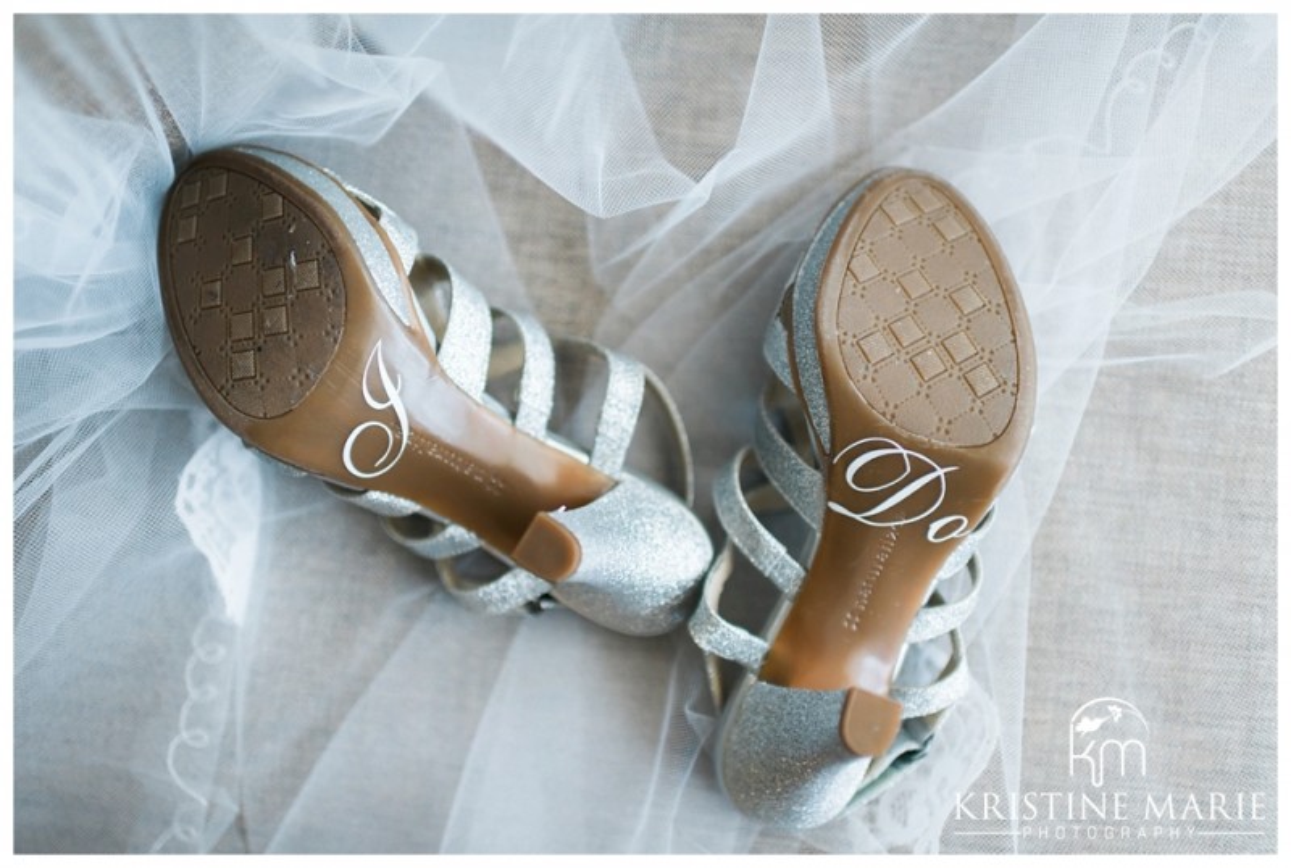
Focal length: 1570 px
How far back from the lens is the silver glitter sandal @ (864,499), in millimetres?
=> 519
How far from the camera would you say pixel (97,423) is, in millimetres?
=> 528
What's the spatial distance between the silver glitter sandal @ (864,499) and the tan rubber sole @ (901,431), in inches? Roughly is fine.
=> 1
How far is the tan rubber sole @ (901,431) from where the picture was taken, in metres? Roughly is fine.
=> 0.51
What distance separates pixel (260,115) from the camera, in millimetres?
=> 517
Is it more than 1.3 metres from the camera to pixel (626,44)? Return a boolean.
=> false
